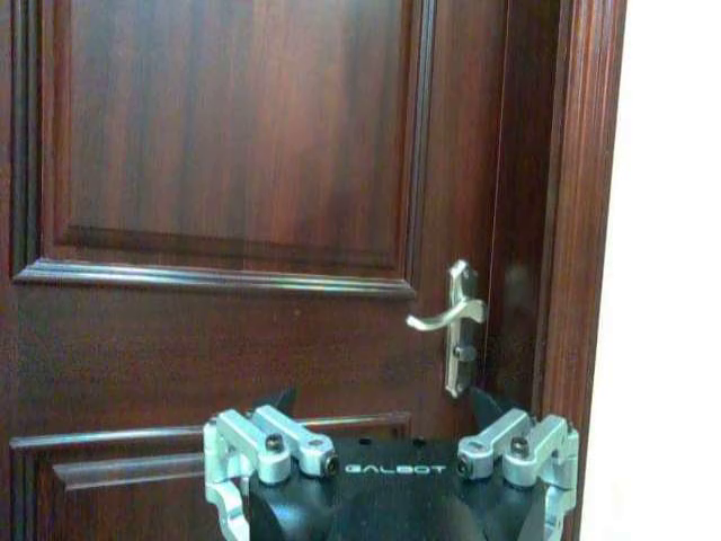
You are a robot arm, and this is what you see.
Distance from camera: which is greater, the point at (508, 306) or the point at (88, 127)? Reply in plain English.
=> The point at (508, 306) is deeper.
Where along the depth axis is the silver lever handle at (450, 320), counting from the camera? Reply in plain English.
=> 18.9 in.
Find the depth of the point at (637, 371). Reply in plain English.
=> I'd say 20.8 in.
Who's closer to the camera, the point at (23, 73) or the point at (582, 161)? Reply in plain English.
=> Looks like the point at (23, 73).
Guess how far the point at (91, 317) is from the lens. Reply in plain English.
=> Somewhere near 15.6 in.
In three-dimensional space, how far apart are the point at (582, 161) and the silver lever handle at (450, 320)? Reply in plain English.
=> I get 8.6 in.
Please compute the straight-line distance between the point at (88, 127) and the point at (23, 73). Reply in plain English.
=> I'd say 2.5 in.
